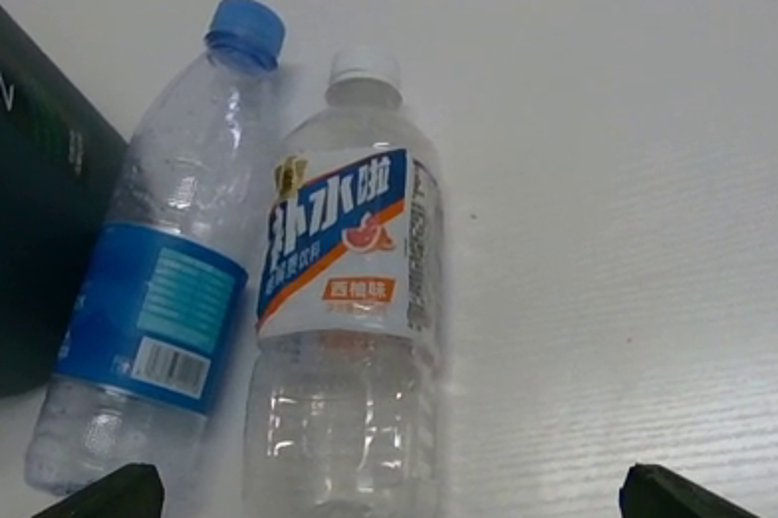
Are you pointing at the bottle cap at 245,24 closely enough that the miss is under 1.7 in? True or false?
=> false
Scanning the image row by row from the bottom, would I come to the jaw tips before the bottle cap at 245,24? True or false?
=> true
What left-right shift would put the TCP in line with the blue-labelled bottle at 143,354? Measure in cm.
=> left by 9.3 cm
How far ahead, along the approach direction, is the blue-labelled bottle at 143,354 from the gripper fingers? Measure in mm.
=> 117 mm
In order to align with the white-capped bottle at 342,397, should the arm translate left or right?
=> left
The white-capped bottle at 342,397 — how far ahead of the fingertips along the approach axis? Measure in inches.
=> 3.6 in
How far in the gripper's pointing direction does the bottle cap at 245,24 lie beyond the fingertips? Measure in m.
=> 0.251 m
